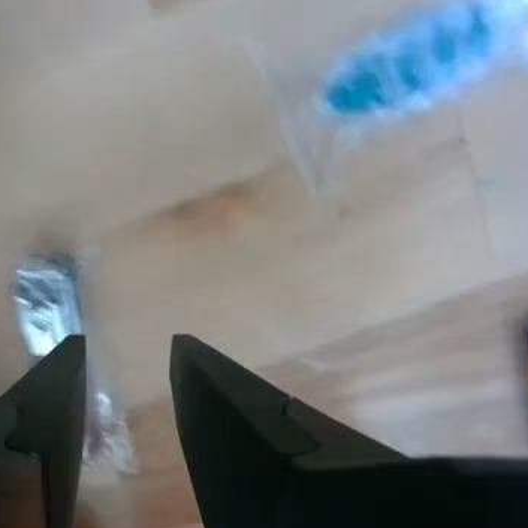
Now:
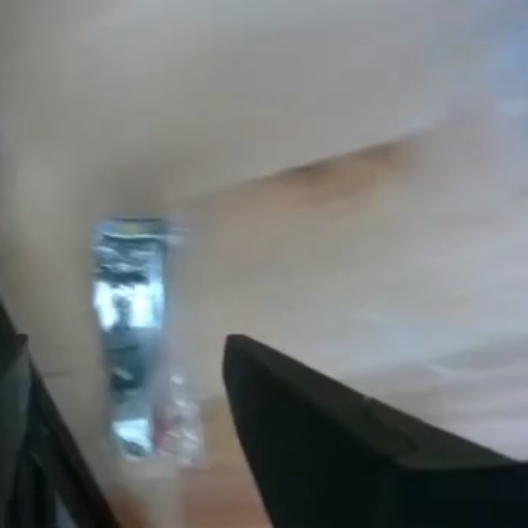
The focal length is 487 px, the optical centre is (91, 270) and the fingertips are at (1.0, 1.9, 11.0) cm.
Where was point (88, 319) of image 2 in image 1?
[18, 341]
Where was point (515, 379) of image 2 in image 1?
[377, 364]
